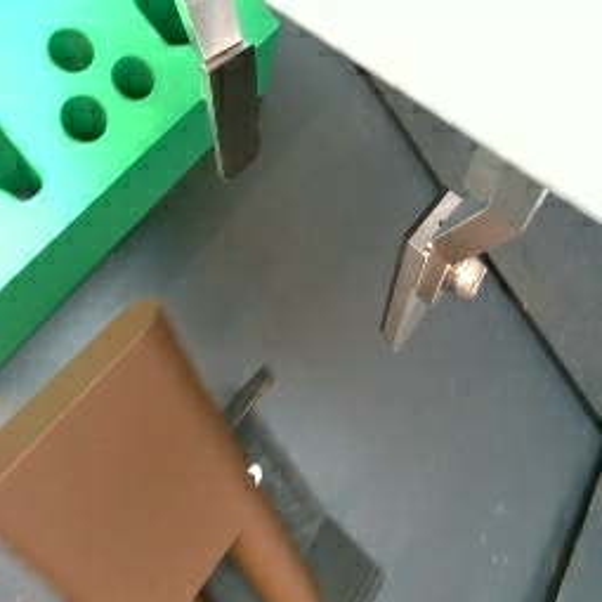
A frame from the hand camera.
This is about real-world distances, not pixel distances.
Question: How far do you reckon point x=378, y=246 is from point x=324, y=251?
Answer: 4.5 centimeters.

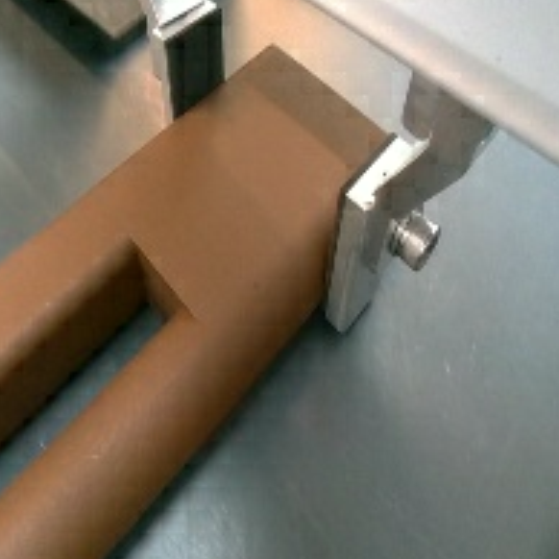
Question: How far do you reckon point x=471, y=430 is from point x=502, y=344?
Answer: 2.6 centimeters.

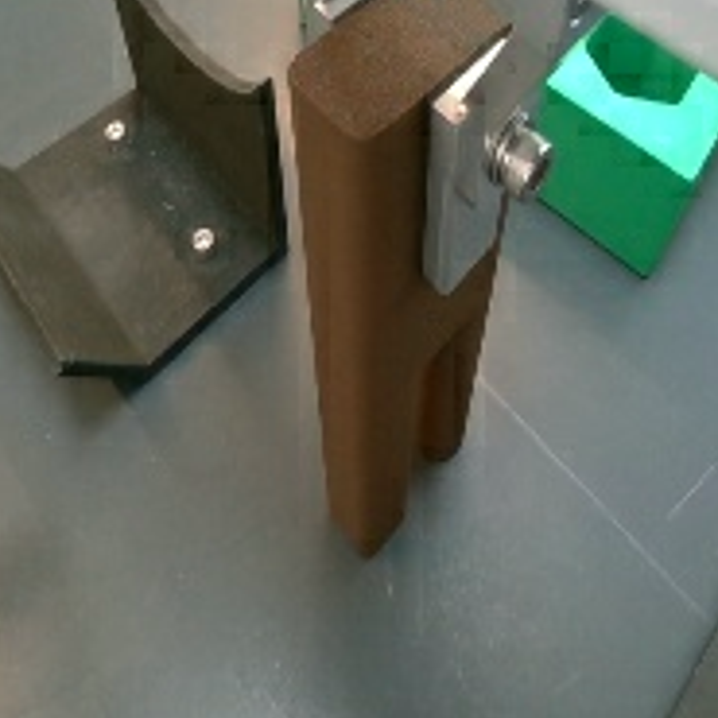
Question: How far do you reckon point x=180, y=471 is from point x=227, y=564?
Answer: 3.6 centimeters.

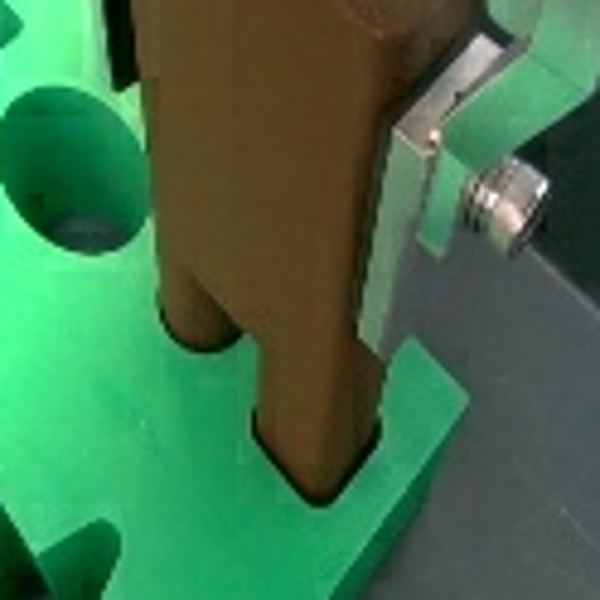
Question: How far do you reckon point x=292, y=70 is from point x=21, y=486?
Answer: 10.8 centimeters.

